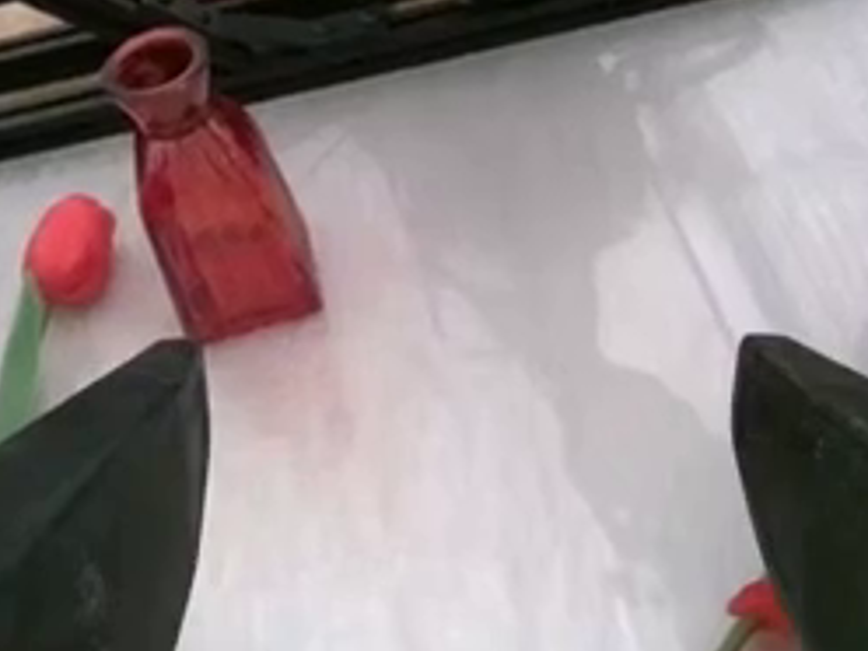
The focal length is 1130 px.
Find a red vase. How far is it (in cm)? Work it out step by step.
Location: (225, 225)
Opposite edges: (141, 204), (272, 156)
Apparent size = √((272 - 141)² + (204 - 156)²) = 140 px
Physical size ≈ 4.9 cm
Depth = focal length · physical size / apparent size = 1130 · 4.9 / 140 = 39.5 cm
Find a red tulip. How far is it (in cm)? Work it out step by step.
Location: (68, 246)
Opposite edges: (65, 307), (72, 198)
Apparent size = √((72 - 65)² + (307 - 198)²) = 109 px
Physical size ≈ 4.3 cm
Depth = focal length · physical size / apparent size = 1130 · 4.3 / 109 = 44.6 cm
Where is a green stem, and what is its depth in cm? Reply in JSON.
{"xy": [747, 628], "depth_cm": 30.9}
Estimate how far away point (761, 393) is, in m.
0.10
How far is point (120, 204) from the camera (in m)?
0.49
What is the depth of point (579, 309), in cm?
40.2
